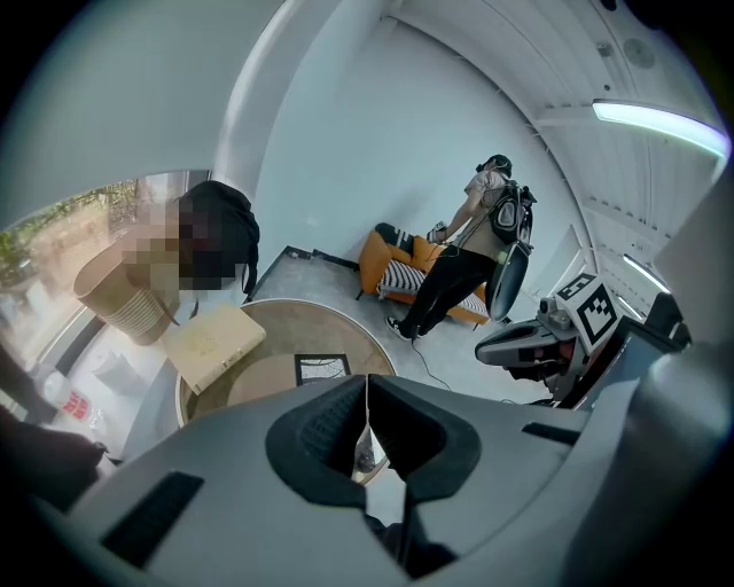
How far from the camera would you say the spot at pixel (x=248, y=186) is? 0.6 meters or so.
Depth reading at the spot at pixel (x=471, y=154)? Close to 1.5 meters.
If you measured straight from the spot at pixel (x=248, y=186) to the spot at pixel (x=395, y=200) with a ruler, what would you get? roughly 1.5 meters
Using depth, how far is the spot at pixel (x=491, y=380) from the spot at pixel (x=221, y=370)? Best guess: 2.2 meters.
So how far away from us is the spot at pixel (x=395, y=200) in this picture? Approximately 1.7 meters.
